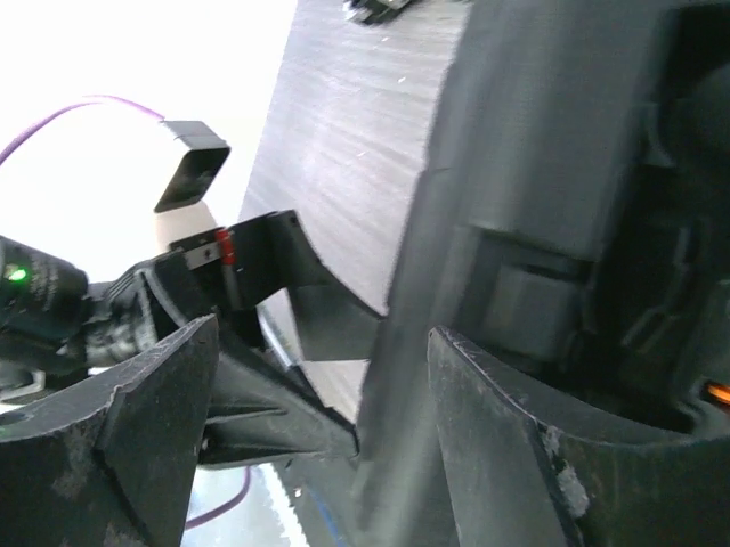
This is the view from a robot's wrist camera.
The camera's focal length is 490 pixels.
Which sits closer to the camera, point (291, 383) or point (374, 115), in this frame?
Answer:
Point (291, 383) is closer.
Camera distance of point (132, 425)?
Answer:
It's about 0.08 m away.
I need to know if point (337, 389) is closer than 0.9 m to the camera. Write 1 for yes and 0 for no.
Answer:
1
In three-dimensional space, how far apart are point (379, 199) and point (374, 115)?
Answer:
Just about 0.08 m.
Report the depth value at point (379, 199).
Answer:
That's 0.42 m.
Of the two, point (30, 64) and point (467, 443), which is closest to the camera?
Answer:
Point (467, 443) is the nearer one.
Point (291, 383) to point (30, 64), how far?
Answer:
Approximately 0.58 m.
